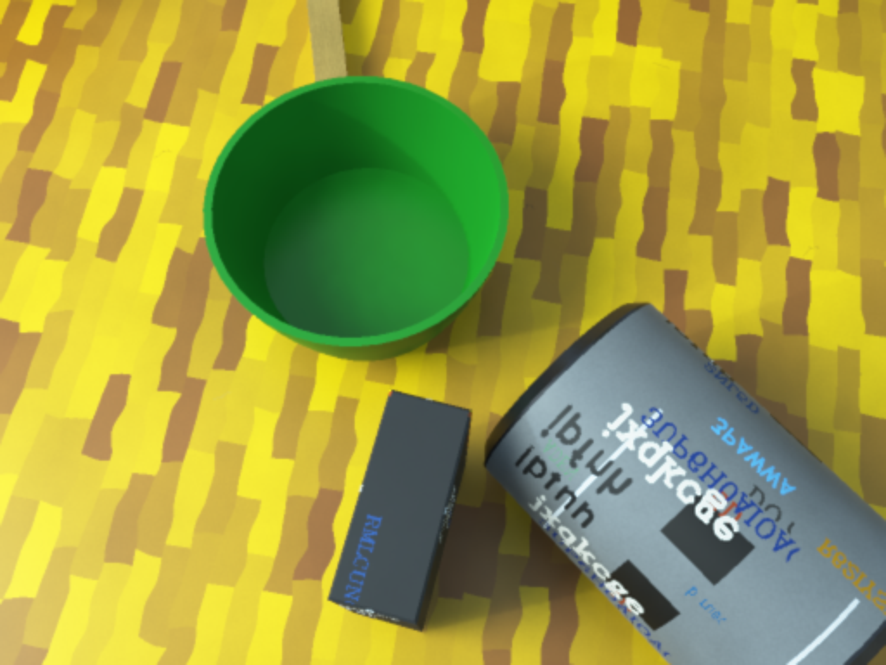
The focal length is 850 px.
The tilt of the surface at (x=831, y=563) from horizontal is 7 deg.
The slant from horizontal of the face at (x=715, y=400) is 28 deg.
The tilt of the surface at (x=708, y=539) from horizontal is 23 deg.
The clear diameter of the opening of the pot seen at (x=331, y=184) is 4 in.
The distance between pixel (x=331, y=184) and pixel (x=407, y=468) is 6 in.
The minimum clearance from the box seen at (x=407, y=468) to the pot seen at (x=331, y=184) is 1 in.
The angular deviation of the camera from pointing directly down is 21 deg.
